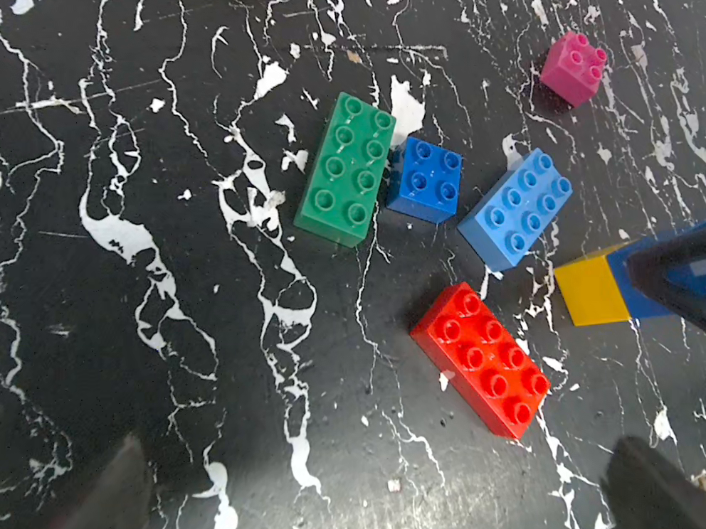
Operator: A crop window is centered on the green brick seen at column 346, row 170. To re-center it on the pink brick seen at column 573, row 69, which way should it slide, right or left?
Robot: right
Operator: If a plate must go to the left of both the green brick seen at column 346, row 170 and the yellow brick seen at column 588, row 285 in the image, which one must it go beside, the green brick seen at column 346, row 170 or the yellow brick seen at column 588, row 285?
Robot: the green brick
